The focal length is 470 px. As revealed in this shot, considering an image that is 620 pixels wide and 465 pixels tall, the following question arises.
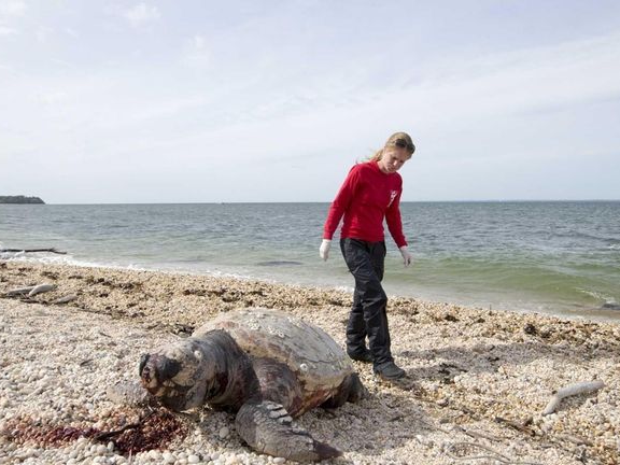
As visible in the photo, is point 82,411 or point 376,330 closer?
point 82,411

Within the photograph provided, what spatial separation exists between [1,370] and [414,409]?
12.7ft

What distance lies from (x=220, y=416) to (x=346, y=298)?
21.4ft

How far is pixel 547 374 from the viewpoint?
539cm

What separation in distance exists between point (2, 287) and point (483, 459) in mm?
9843

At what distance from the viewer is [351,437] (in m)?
3.74

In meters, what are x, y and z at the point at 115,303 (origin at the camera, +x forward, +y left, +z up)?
(8.68, 3.63, -1.32)

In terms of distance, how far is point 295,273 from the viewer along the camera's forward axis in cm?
1517

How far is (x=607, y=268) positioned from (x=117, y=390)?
16.1 m

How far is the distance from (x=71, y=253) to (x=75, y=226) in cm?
2231

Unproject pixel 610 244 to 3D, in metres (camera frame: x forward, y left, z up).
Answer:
(23.93, -15.15, -0.63)

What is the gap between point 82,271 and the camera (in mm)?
12937

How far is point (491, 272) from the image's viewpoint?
1489cm

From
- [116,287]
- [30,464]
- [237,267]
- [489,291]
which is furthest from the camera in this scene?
[237,267]

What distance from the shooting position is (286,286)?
38.6 feet

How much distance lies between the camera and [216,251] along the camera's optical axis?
21563 millimetres

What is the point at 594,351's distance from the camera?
255 inches

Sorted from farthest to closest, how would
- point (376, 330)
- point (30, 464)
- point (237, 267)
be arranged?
point (237, 267) → point (376, 330) → point (30, 464)

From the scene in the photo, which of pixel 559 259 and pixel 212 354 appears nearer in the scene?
pixel 212 354

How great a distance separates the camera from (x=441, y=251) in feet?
68.2

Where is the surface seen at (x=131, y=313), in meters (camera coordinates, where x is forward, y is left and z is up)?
(7.83, 3.00, -1.37)

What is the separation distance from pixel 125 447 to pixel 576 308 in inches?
410

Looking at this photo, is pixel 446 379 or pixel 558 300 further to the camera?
pixel 558 300
